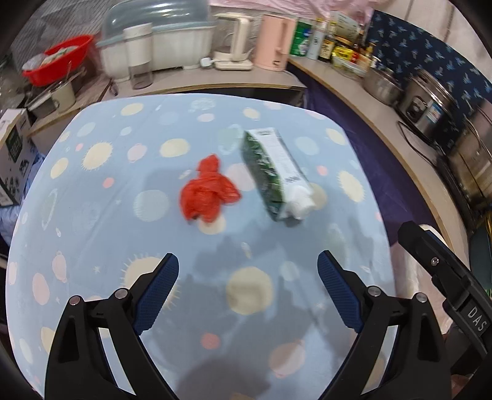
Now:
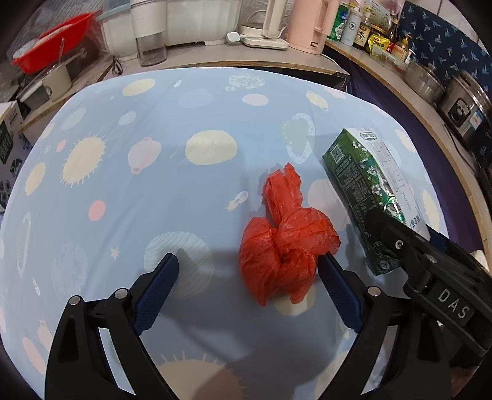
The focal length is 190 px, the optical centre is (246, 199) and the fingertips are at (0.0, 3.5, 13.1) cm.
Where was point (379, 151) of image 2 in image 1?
[269, 140]
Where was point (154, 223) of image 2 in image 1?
[141, 186]
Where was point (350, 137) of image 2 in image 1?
[247, 134]
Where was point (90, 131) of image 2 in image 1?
[101, 139]
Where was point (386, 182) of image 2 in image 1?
[268, 157]
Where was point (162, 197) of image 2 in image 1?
[146, 174]
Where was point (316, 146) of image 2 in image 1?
[240, 144]
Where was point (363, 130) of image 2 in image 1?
[261, 129]
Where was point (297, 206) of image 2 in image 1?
[211, 172]
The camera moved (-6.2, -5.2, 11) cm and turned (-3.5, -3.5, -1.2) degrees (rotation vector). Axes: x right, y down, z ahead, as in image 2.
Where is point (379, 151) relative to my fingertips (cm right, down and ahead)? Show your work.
In image 1: (269, 140)
Lens distortion: too large to triangulate
Estimated depth ≈ 12.3 cm
Right of the camera ≈ 10.8 cm
Down from the camera ≈ -3.9 cm
Offset = (right, down, depth) - fingertips = (10.8, -3.9, 12.3) - (0.0, 3.5, 13.1) = (10.8, -7.4, -0.8) cm
Between the fingers? no
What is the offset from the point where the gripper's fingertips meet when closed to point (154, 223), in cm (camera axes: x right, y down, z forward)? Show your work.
In image 1: (141, 186)
Lens distortion: too large to triangulate
Estimated depth ≈ 12.4 cm
Right of the camera ≈ -6.6 cm
Down from the camera ≈ 1.7 cm
Offset = (right, down, depth) - fingertips = (-6.6, 1.7, 12.4) - (0.0, 3.5, 13.1) = (-6.6, -1.8, -0.7) cm
Between the fingers? no
